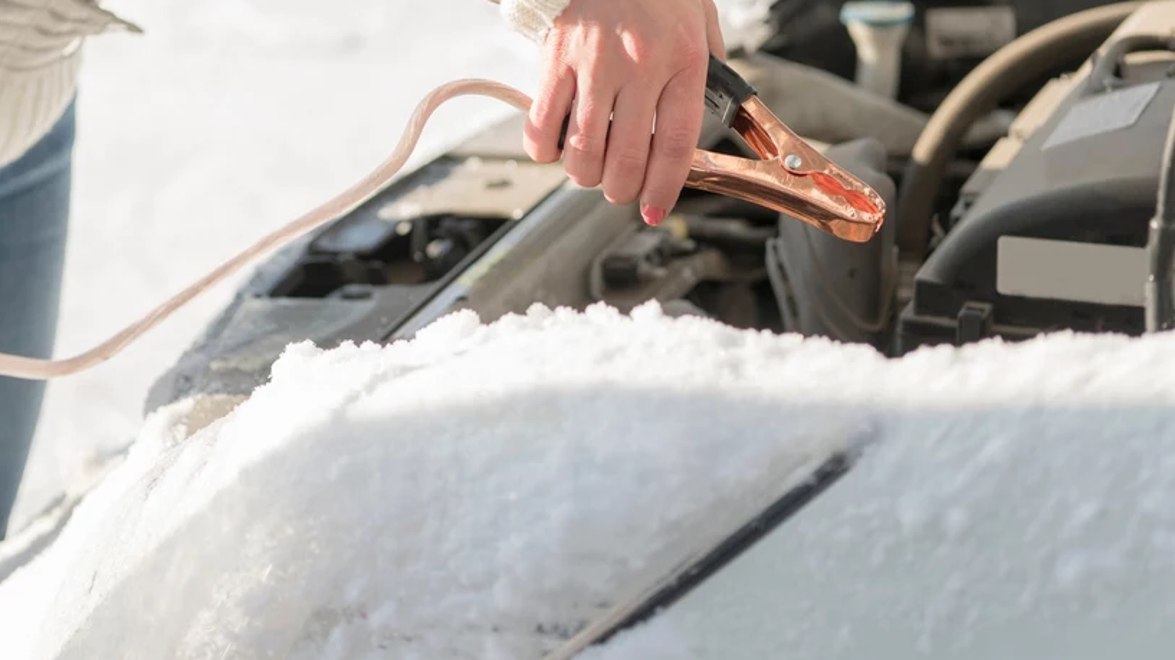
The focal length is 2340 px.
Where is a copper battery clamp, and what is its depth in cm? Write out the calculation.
Location: (780, 166)
Edges: (567, 121), (873, 233)
Span in the image = sqrt((873 - 567)^2 + (233 - 121)^2) = 326 px
Real span ≈ 15.5 cm
Distance from the camera = focal length * real span / span in the image = 2340 * 15.5 / 326 = 111.3 cm
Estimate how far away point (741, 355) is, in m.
0.97
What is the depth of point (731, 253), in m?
1.55
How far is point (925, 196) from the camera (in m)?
1.52
